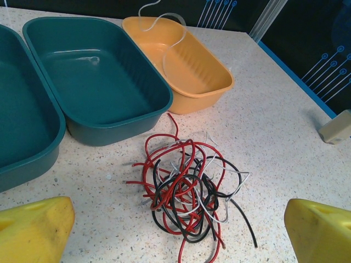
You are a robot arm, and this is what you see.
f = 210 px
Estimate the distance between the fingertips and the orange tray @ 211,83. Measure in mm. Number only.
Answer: 415
